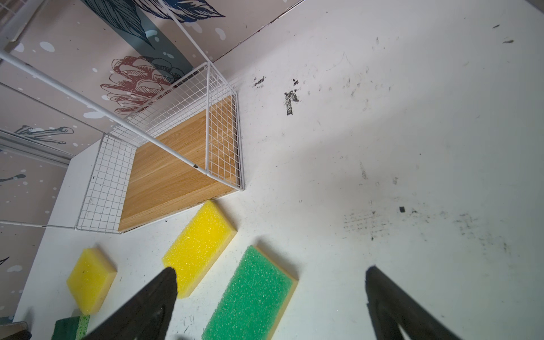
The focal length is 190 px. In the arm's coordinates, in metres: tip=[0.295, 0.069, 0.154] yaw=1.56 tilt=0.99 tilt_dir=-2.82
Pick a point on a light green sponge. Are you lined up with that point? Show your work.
Light green sponge: pixel (253, 294)
Where the gripper would land, going straight down: (326, 270)
Error right in the image ~ -0.083 m
Error up in the image ~ -0.023 m
Image right, in the arm's axes = (cos(yaw), sin(yaw)) = (cos(1.56), sin(1.56)) = (0.011, 1.000)
Image up, in the arm's axes = (-sin(yaw), cos(yaw)) = (-1.000, 0.011)
Move = error right * image right + error up * image up = -0.083 * (0.011, 1.000) + (-0.023) * (-1.000, 0.011) = (0.022, -0.083) m
New position = tip + move = (0.295, 0.069) + (0.022, -0.083) = (0.317, -0.014) m
Distance to move = sqrt(0.022**2 + (-0.083)**2) = 0.086 m
Lined up (within 0.02 m)? 0.086 >= 0.02, so no
